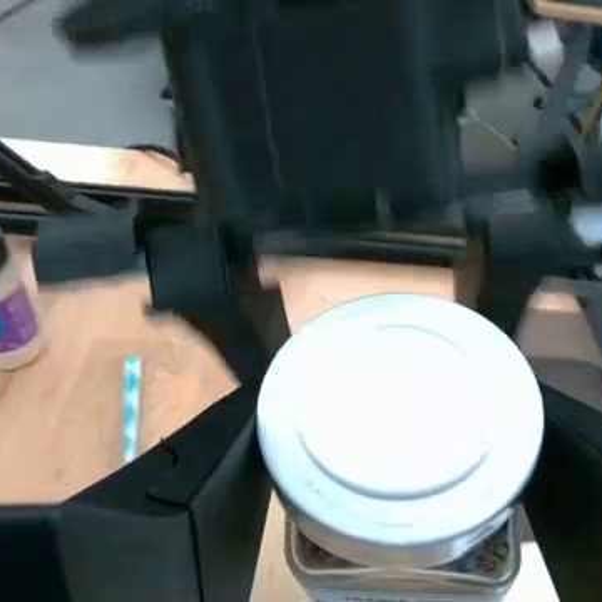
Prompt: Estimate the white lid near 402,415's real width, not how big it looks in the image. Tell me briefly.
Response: Probably around 4.5 cm.

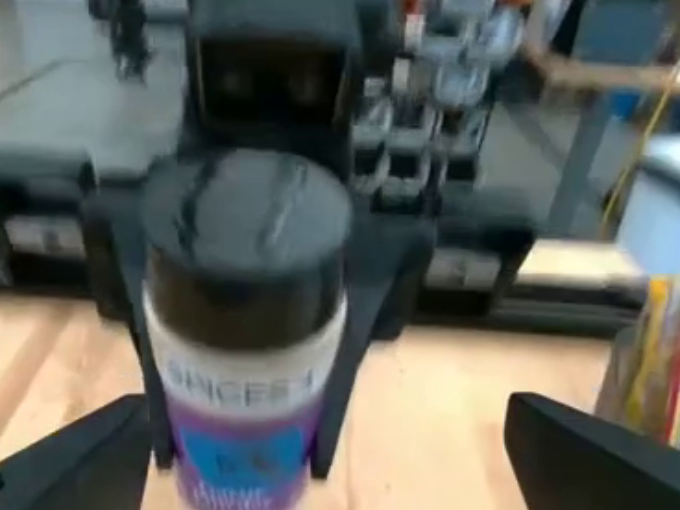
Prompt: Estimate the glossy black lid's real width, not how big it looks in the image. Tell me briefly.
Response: Probably around 3.8 cm.

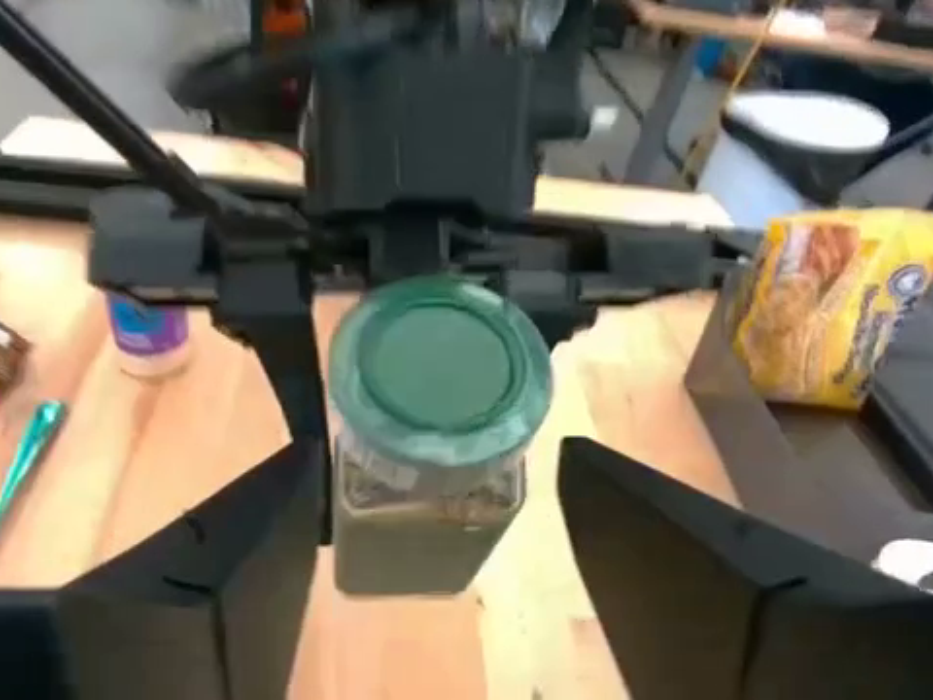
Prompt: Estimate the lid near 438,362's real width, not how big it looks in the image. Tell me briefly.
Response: Probably around 4.2 cm.

